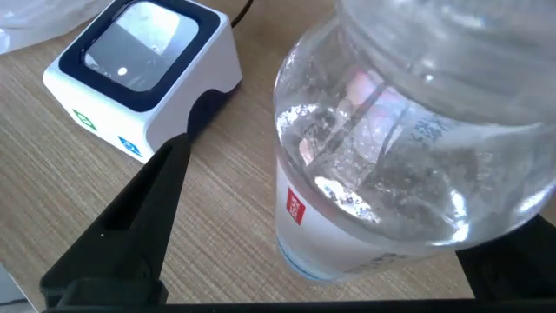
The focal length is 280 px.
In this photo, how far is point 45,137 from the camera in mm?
232

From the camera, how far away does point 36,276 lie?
0.184m

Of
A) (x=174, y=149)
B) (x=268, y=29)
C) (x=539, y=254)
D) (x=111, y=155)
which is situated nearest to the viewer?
(x=539, y=254)

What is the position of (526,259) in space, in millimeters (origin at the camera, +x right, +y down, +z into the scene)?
(58, 24, 64)

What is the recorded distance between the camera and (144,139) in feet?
0.576

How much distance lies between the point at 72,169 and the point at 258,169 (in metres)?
0.145

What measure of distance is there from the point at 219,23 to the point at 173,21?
3.4cm

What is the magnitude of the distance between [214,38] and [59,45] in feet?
0.649

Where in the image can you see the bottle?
(391, 165)

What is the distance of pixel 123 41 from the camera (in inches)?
7.71

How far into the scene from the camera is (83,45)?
19.5 cm

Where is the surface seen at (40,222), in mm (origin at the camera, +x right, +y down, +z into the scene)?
(-169, 48, 201)

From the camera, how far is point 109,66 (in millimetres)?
187

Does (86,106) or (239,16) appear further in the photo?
(239,16)

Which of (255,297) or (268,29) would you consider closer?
(255,297)

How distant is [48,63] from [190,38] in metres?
0.179

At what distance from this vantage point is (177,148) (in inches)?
4.14

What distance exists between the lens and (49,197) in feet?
0.685
